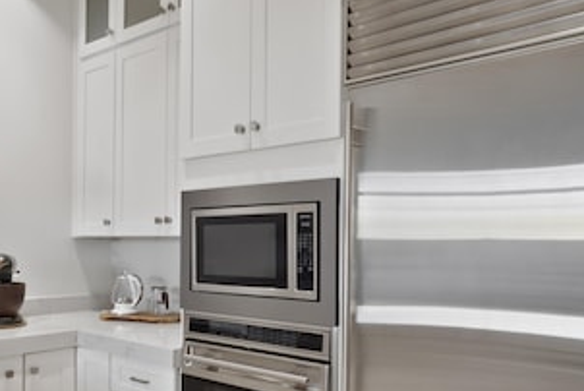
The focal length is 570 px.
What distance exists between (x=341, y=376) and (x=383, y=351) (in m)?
0.18

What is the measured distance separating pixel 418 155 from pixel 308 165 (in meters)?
0.40

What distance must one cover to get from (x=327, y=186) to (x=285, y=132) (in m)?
0.26

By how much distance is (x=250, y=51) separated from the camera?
79.9 inches

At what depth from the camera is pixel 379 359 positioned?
1602 mm

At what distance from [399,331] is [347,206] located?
15.6 inches

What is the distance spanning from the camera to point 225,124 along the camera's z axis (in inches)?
82.3

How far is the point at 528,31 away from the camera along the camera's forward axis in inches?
56.1

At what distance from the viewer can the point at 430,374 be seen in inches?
59.1

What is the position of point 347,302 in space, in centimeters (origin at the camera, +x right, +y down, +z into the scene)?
(16, 32, 169)

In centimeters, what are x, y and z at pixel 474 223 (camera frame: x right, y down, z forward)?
(46, 7, 145)

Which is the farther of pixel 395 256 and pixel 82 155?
pixel 82 155

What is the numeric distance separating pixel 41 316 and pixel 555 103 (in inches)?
110

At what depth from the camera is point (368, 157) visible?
1684 mm

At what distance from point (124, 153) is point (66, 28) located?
0.98 m

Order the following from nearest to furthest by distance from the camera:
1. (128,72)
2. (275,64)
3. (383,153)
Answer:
(383,153) < (275,64) < (128,72)

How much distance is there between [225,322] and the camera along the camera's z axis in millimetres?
2036

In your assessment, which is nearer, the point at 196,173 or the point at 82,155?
the point at 196,173

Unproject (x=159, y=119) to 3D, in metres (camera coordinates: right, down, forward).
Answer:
(-0.66, -0.37, 2.84)

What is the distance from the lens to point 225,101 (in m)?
2.10

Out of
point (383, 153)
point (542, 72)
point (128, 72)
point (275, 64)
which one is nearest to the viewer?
point (542, 72)

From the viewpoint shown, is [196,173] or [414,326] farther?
[196,173]

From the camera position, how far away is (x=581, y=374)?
4.14 ft
